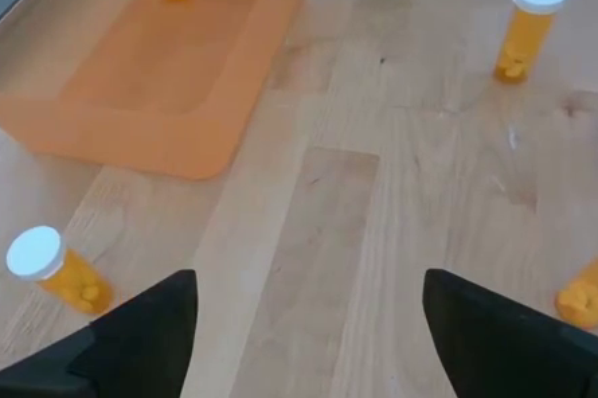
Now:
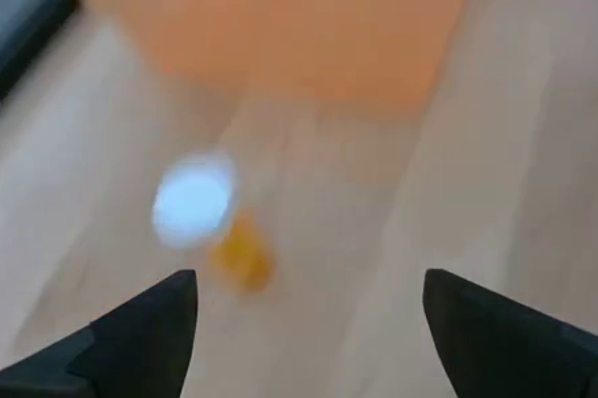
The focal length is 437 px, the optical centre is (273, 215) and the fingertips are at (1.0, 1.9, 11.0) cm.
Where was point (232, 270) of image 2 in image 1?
[77, 305]
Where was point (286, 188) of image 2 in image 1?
[125, 241]
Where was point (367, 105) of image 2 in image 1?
[187, 173]
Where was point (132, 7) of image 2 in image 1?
[2, 110]
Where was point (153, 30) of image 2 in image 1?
[22, 124]
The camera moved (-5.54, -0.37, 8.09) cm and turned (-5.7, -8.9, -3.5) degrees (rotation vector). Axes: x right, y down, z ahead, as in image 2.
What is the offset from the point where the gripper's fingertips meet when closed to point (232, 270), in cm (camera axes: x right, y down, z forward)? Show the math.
Match in image 1: (77, 305)
Lens distortion: small
Without the rotation = (77, 305) rotated by (5.7, 8.9, 3.5) degrees = (152, 247)
Disparity in x = 152 - 232 = -80 px
Pixels from centre = 152 - 273 = -121 px
Depth = (focal length × move right - pixels from centre × move ahead) / disparity = (437 × (-5.54) - (-121) × 8.09) / (-80) = (-2420.98 - (-978.89)) / (-80) = -1442.09 / (-80) = 18.0 cm
Right of the camera = (x - centre x) × depth / focal length = (232 - 273) × 18.0 / 437 = -1.7 cm
Down from the camera = (y - centre y) × depth / focal length = (270 - 215) × 18.0 / 437 = 2.3 cm
From the fingertips = (right, down, depth) - fingertips = (-1.7, 2.3, 18.0) - (1.0, 1.9, 11.0) = (-2.7, 0.4, 7.0) cm
If I closed now, would that point be between the fingertips? no
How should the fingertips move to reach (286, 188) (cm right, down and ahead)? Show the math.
Match in image 1: (125, 241)
Lens distortion: small
Without the rotation = (125, 241) rotated by (5.7, 8.9, 3.5) degrees = (198, 191)
Disparity in x = 198 - 286 = -88 px
Pixels from centre = 198 - 273 = -75 px
Depth = (focal length × move right - pixels from centre × move ahead) / disparity = (437 × (-5.54) - (-75) × 8.09) / (-88) = (-2420.98 - (-606.75)) / (-88) = -1814.23 / (-88) = 20.6 cm
Right of the camera = (x - centre x) × depth / focal length = (286 - 273) × 20.6 / 437 = 0.6 cm
Down from the camera = (y - centre y) × depth / focal length = (188 - 215) × 20.6 / 437 = -1.3 cm
From the fingertips = (right, down, depth) - fingertips = (0.6, -1.3, 20.6) - (1.0, 1.9, 11.0) = (-0.4, -3.2, 9.6) cm
If I closed now, would that point be between the fingertips? no
